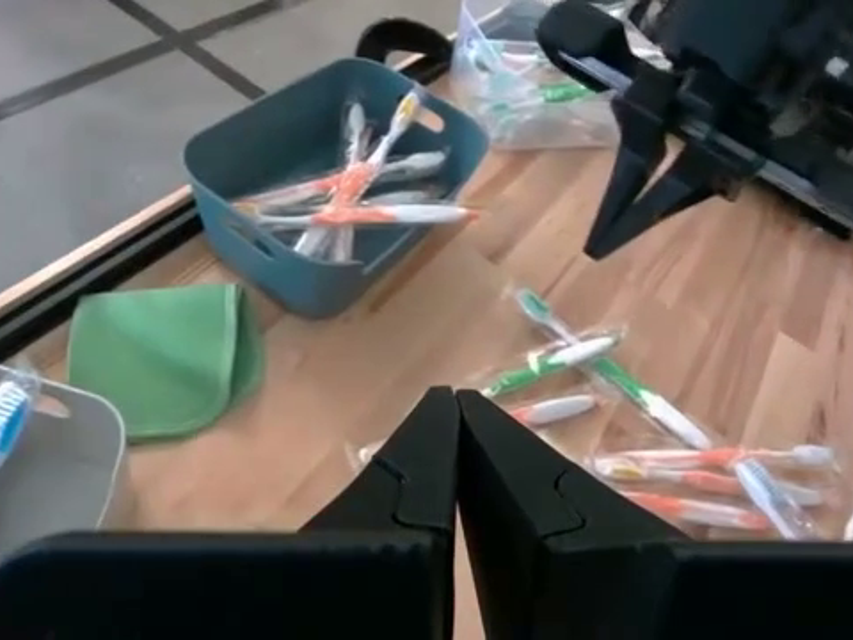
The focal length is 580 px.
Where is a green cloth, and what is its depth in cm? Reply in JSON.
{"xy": [166, 344], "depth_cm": 35.1}
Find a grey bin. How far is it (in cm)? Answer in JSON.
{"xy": [59, 491], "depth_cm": 29.4}
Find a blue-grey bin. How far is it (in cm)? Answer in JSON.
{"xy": [272, 144], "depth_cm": 43.3}
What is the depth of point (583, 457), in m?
0.38
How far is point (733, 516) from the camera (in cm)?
37.3
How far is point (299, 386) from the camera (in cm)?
37.4
